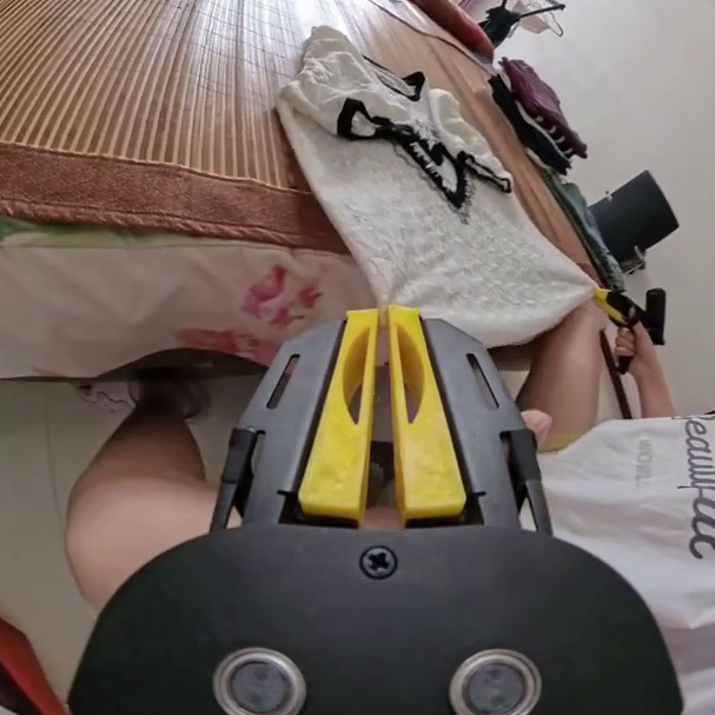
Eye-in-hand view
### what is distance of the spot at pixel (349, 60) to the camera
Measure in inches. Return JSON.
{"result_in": 16.2}

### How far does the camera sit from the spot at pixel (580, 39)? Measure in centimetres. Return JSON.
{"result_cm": 183.5}

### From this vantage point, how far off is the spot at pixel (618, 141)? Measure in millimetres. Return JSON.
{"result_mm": 2011}

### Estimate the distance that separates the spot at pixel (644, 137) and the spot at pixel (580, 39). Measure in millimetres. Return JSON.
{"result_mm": 1307}

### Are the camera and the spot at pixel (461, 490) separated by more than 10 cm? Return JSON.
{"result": false}

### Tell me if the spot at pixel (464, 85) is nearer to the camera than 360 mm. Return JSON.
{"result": false}

